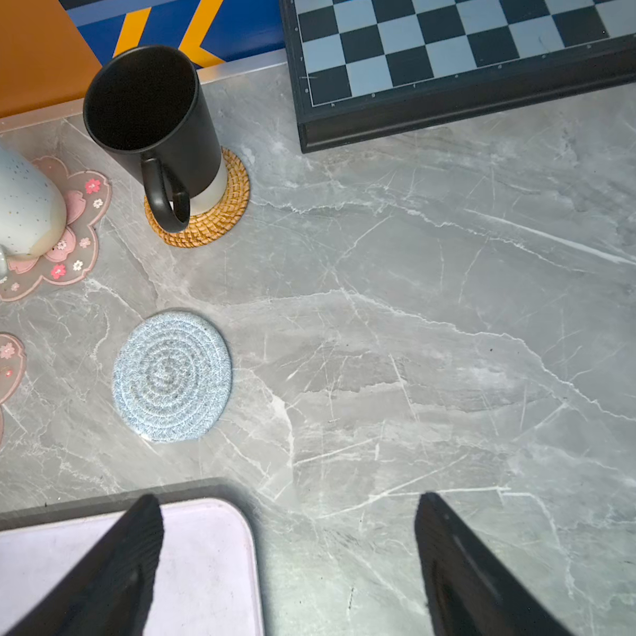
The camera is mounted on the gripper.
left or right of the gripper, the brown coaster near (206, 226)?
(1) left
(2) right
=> 1
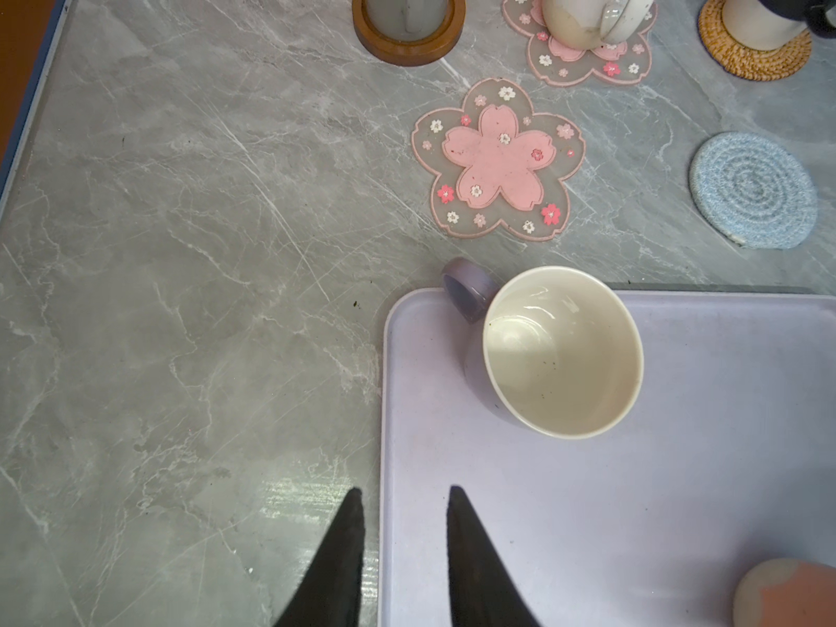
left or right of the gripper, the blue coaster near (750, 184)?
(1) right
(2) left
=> 1
